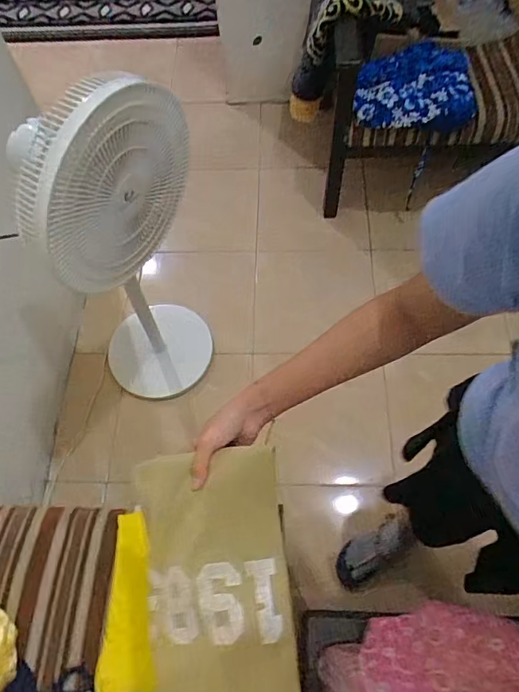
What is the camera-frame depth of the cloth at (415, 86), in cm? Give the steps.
Edge pixels: (353, 95), (475, 95)
Actual span across the line of sight ≈ 33.2 cm
Span in the image = 475 - 353 = 122 px
Focal length ≈ 480 px
Depth = focal length · actual span / span in the image = 480 · 33.2 / 122 = 130.6 cm
